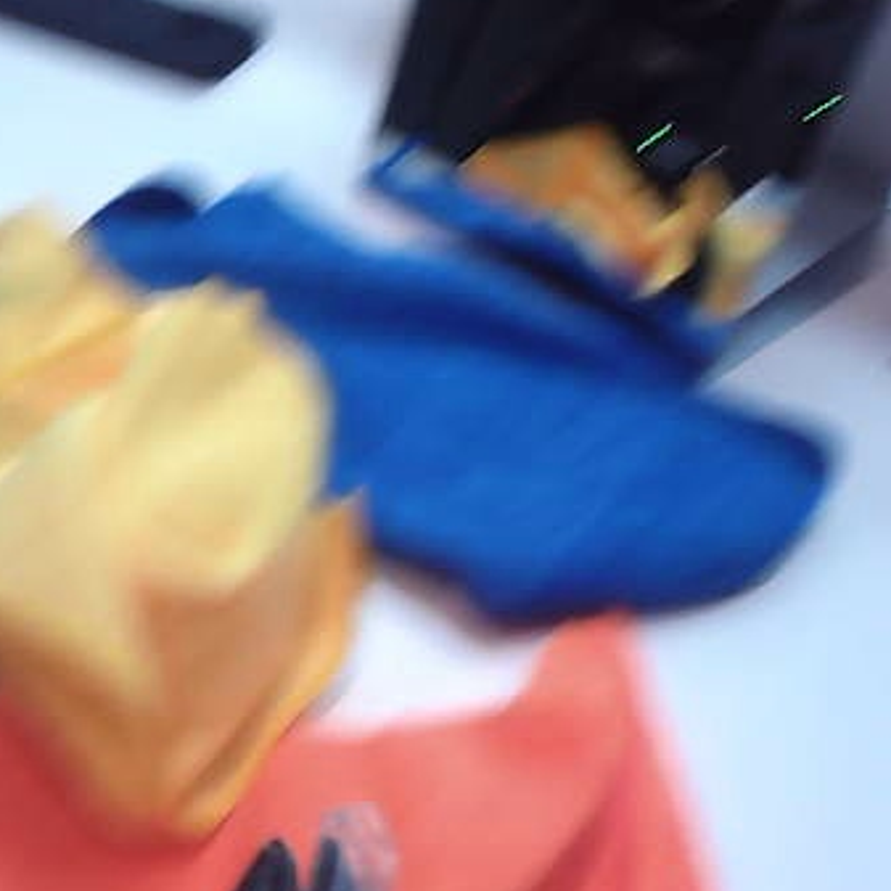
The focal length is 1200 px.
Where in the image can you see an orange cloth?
(487,873)
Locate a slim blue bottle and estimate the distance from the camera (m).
not visible
